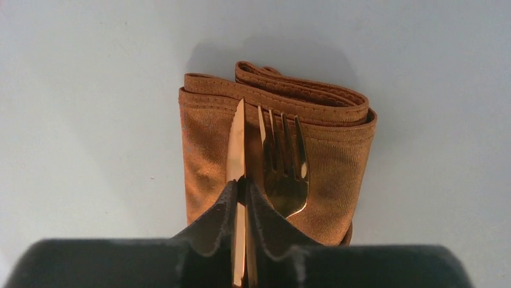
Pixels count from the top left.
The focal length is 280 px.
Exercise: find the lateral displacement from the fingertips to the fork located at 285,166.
Right by 19 mm.
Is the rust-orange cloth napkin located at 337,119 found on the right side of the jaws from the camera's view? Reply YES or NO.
YES.
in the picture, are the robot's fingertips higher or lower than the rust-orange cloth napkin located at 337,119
Lower.
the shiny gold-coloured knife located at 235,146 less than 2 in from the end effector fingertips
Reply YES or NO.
YES.
